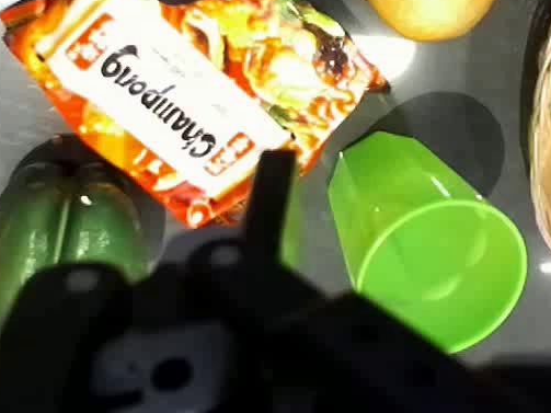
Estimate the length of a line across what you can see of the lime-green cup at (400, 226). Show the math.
Physical size ≈ 12.6 cm
Edge pixels: (333, 169), (508, 319)
Size in the image = √((508 − 333)² + (319 − 169)²) = 230 px
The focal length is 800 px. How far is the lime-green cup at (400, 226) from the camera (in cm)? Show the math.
Distance from the camera = focal length × physical size ÷ size in the image = 800 × 12.6 ÷ 230 = 43.8 cm
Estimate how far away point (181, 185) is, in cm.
41.7
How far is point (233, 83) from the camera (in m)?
0.404
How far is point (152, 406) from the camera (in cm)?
11.3
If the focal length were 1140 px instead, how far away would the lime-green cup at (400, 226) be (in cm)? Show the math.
Distance from the camera = focal length × physical size ÷ size in the image = 1140 × 12.6 ÷ 230 = 62.5 cm
